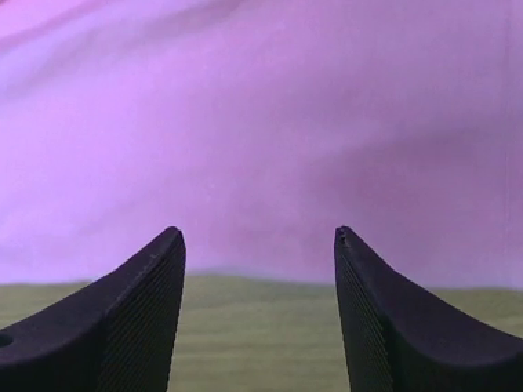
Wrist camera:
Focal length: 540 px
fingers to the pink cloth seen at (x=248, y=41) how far Looks like 75 millimeters.
